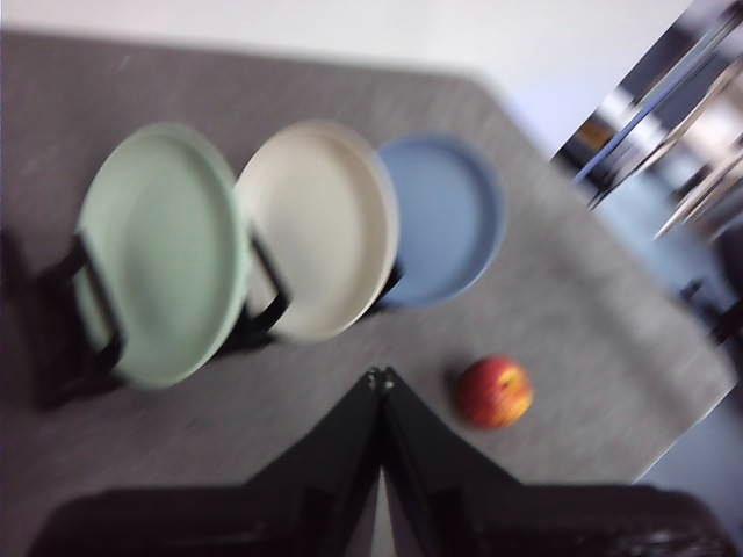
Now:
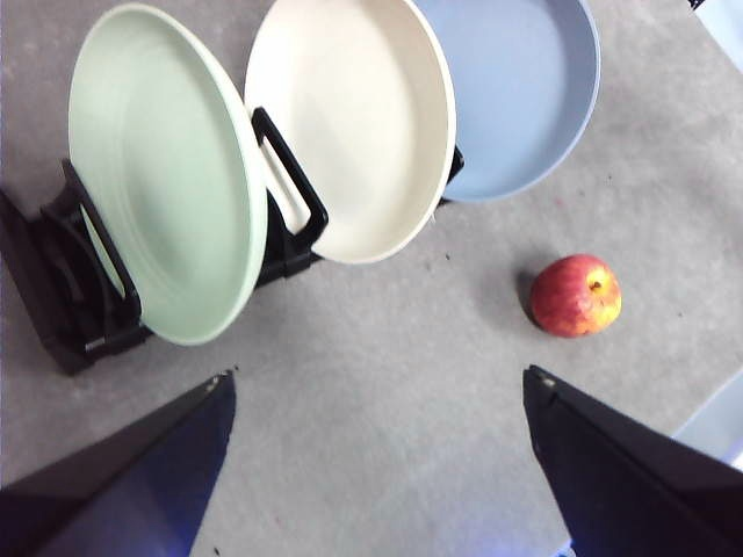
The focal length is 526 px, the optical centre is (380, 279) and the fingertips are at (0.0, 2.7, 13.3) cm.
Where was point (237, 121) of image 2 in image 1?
[234, 212]
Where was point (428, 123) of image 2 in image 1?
[374, 237]
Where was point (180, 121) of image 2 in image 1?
[183, 214]
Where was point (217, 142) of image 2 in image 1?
[213, 231]
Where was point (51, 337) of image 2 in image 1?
[33, 374]
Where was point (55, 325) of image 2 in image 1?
[38, 364]
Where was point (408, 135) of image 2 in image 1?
[359, 244]
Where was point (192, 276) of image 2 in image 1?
[171, 332]
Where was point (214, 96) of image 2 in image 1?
[216, 197]
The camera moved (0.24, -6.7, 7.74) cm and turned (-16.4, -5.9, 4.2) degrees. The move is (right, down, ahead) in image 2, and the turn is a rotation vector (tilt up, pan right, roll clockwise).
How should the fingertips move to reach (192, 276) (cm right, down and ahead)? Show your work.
Same point in image 1: (171, 332)
Lens distortion: small
With the camera's turn undone = (171, 332) rotated by (16.4, 5.9, -4.2) degrees = (229, 194)
Disparity in y = 194 - 276 = -82 px
Pixels from centre = 194 - 279 = -85 px
Depth = (focal length * move down - pixels from centre * move ahead) / disparity = (526 * (-6.7) - (-85) * 7.74) / (-82) = (-3524.2 - (-657.9)) / (-82) = -2866.3 / (-82) = 35.0 cm
Right of the camera = (x - centre x) * depth / focal length = (192 - 380) * 35.0 / 526 = -12.5 cm
Down from the camera = (y - centre y) * depth / focal length = (276 - 279) * 35.0 / 526 = -0.2 cm
Offset = (right, down, depth) - fingertips = (-12.5, -0.2, 35.0) - (0.0, 2.7, 13.3) = (-12.5, -2.9, 21.7) cm
Between the fingers? no
